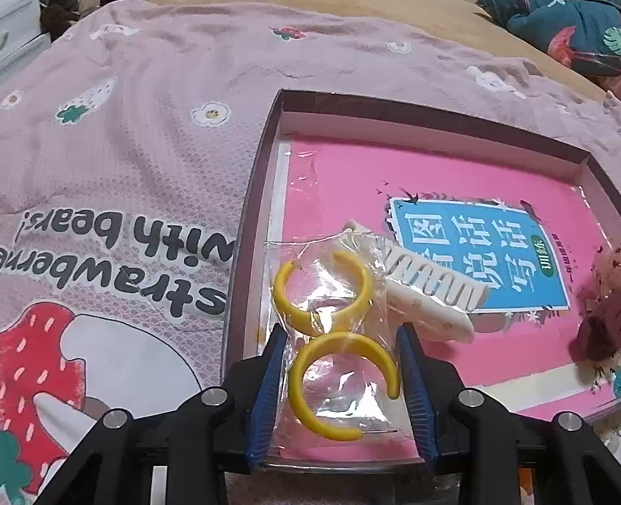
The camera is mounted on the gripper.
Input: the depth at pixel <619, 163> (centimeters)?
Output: 29.5 centimeters
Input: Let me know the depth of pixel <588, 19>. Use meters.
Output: 0.578 meters
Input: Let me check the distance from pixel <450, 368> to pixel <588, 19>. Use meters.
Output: 1.202 meters
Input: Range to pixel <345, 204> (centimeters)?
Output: 21.0 centimeters
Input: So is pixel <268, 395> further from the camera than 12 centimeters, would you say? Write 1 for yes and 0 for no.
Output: 0
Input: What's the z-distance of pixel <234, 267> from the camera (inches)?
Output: 5.2 inches
